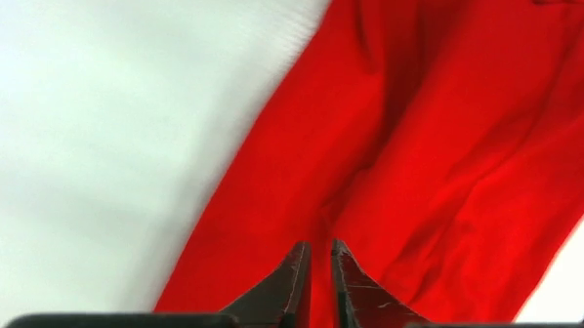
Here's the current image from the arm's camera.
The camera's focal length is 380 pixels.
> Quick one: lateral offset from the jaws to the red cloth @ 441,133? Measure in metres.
0.075 right
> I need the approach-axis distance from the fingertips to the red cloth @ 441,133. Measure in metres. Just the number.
0.104
